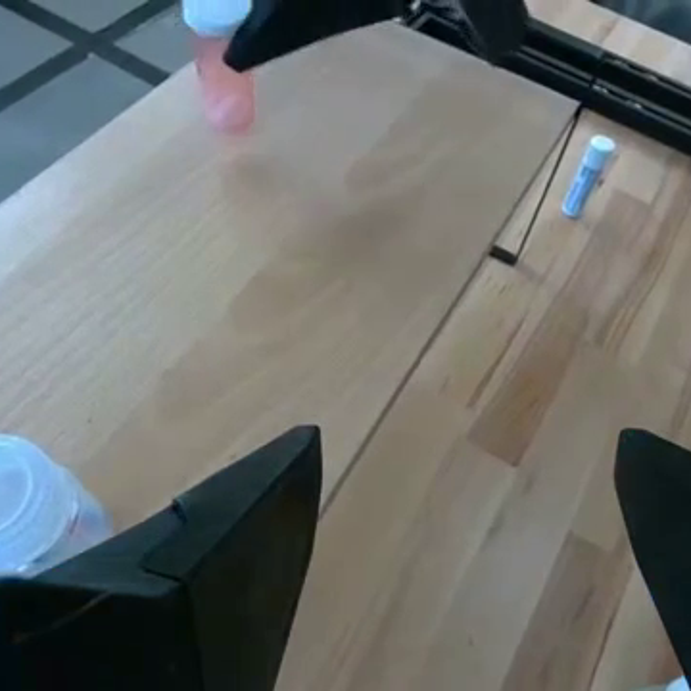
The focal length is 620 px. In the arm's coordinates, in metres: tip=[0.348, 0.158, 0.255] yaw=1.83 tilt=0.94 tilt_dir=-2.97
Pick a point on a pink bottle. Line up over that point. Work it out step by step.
Pink bottle: pixel (221, 81)
Spot straight below the gripper: (385, 664)
Offset right in the picture ≈ -0.095 m
Offset up in the picture ≈ 0.218 m
Picture right, in the arm's axes = (cos(yaw), sin(yaw)) = (cos(1.83), sin(1.83)) = (-0.256, 0.967)
Picture up, in the arm's axes = (-sin(yaw), cos(yaw)) = (-0.967, -0.256)
Move = offset right × picture right + offset up × picture up = -0.095 × (-0.256, 0.967) + 0.218 × (-0.967, -0.256) = (-0.186, -0.148) m
Target = tip + move = (0.348, 0.158) + (-0.186, -0.148) = (0.162, 0.010) m
Length of the move = √((-0.186)² + (-0.148)²) = 0.238 m
Lined up before the move (within 0.02 m)? 0.238 ≥ 0.02, so no
